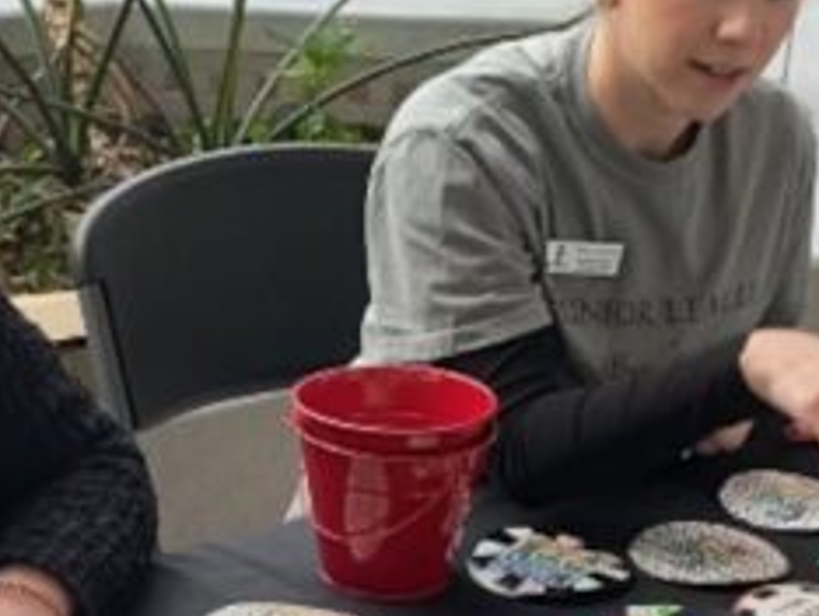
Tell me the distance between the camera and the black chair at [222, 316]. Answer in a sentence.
Seen from the camera, the black chair at [222, 316] lies at a depth of 2.90m.

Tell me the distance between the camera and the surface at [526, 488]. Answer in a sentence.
In camera coordinates, the surface at [526, 488] has a depth of 2.41m.

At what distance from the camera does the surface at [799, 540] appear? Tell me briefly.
The surface at [799, 540] sits 2.37m from the camera.

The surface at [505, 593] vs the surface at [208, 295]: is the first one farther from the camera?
nope

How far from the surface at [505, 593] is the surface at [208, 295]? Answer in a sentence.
Measured point to point, the surface at [208, 295] and the surface at [505, 593] are 0.70m apart.

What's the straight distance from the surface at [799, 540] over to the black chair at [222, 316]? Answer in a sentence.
Taking depth into account, the surface at [799, 540] and the black chair at [222, 316] are 0.69m apart.

